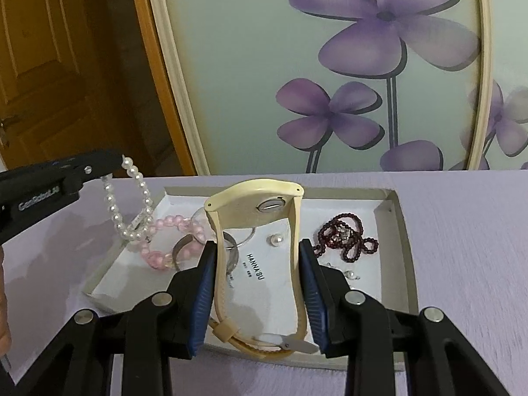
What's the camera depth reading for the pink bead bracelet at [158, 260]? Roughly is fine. 260 mm
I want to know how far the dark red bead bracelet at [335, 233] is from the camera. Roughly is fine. 258 mm
